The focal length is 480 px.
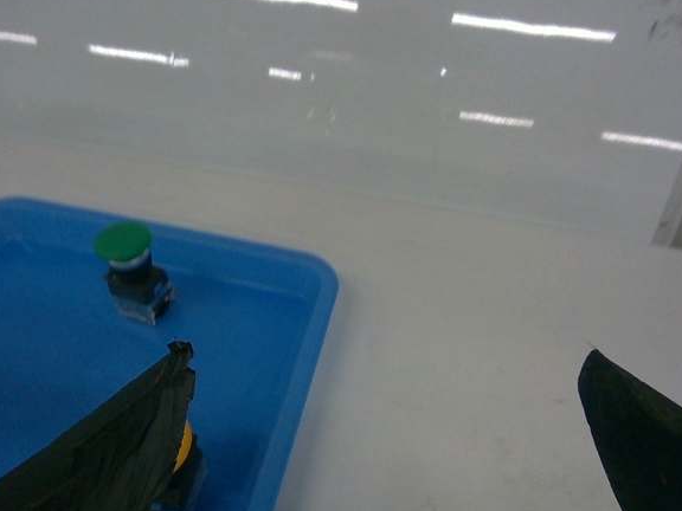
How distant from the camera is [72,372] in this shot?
0.333 meters

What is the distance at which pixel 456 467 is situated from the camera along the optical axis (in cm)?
30.3

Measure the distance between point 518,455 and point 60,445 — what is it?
0.306 m

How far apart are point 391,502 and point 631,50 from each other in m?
0.442

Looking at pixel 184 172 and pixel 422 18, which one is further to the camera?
pixel 184 172

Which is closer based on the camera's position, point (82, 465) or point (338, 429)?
point (82, 465)

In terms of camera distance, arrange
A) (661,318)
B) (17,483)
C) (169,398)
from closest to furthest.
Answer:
(17,483)
(169,398)
(661,318)

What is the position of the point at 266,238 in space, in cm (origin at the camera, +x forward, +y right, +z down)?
(44.8, -7.0, -1.6)

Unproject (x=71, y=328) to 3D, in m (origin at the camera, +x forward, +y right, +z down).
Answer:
(0.359, -0.203, 0.055)

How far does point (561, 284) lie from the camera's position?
42.9cm

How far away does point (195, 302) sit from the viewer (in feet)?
1.253

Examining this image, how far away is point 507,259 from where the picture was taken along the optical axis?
44.8cm

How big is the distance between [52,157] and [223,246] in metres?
0.289

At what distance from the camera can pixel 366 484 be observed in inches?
11.47

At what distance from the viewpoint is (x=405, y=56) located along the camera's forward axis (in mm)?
468

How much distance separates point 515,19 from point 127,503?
1.610 ft

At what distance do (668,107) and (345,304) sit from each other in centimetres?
36.2

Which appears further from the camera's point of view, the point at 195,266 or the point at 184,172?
the point at 184,172

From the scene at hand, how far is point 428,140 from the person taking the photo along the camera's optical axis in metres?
0.492

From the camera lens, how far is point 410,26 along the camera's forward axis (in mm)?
459

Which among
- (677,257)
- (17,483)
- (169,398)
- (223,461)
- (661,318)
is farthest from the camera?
(677,257)

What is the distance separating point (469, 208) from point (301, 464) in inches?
12.73

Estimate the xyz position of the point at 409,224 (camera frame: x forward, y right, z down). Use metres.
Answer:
(0.479, 0.068, -0.031)
